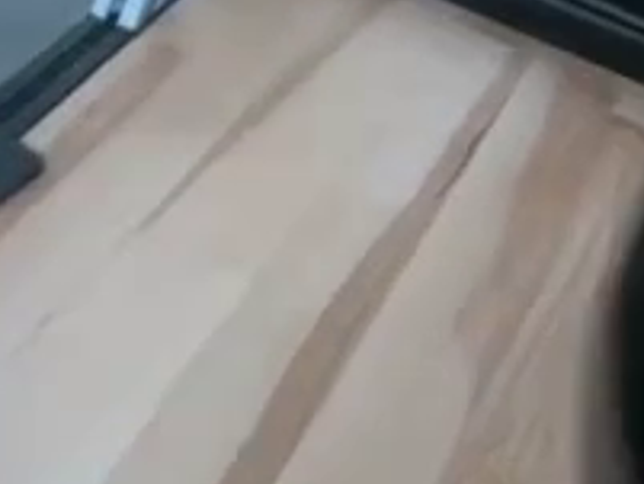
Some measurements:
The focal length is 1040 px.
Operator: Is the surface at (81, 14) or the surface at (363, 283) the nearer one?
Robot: the surface at (363, 283)
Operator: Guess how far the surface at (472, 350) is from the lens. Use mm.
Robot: 365 millimeters
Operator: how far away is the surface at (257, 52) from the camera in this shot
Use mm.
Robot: 470 millimeters
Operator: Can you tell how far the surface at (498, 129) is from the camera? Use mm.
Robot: 454 millimeters
